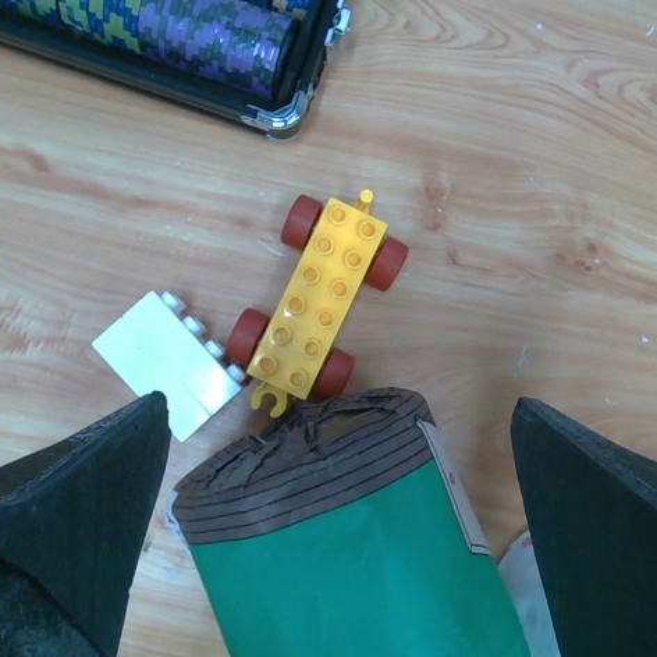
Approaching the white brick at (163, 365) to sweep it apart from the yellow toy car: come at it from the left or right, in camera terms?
right
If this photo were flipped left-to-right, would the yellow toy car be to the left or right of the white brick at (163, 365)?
left
